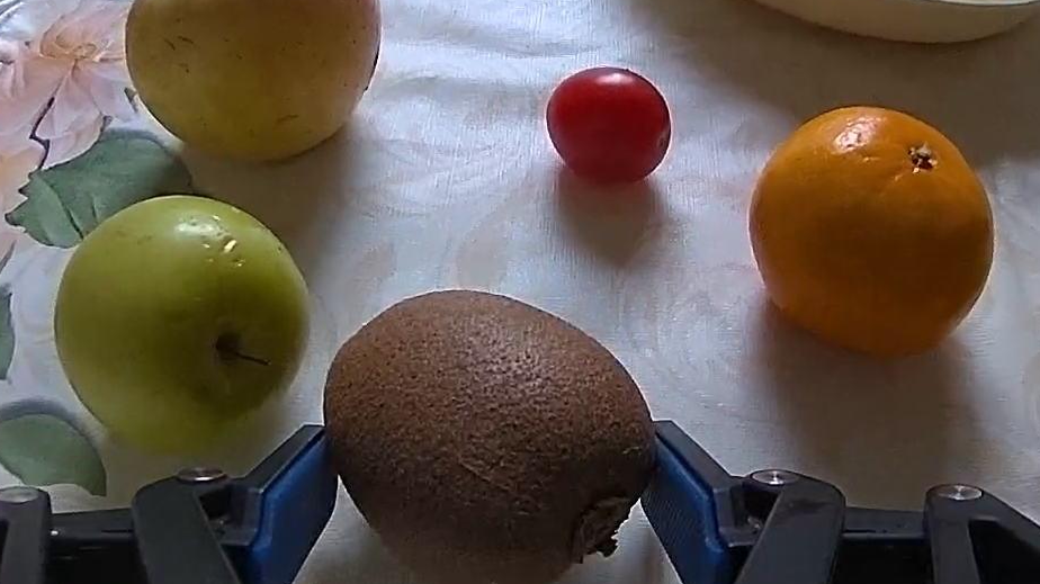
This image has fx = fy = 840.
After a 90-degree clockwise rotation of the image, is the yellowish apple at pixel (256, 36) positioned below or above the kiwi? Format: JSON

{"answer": "above"}

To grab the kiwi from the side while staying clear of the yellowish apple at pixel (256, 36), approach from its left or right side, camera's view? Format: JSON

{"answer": "right"}

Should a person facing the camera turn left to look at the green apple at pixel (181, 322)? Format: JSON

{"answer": "no"}

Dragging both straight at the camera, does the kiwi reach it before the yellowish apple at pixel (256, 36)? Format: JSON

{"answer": "yes"}

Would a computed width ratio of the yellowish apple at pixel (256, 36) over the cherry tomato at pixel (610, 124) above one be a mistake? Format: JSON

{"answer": "no"}

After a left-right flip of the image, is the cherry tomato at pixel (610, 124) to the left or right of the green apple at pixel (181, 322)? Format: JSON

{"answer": "left"}

